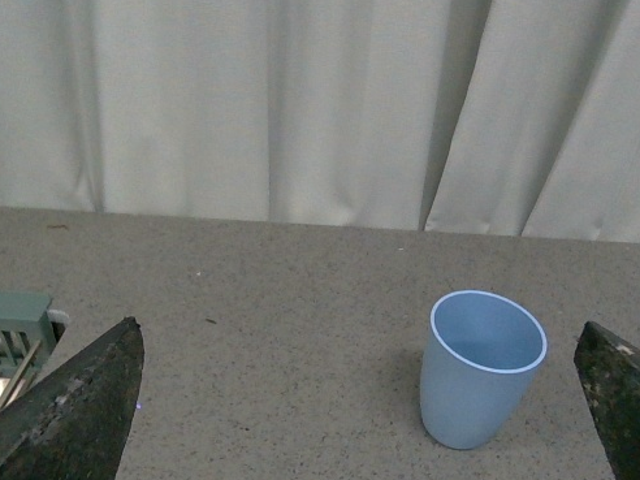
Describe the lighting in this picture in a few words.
Dim, soft and even
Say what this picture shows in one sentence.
A light blue cup stands on a speckled grey-brown surface in front of a pale curtain, with dark gripper fingers at both sides and part of a green slatted object at the left edge.
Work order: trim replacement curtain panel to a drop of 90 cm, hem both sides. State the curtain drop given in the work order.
90 cm
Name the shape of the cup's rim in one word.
Round
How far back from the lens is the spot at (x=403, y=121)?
57.9 cm
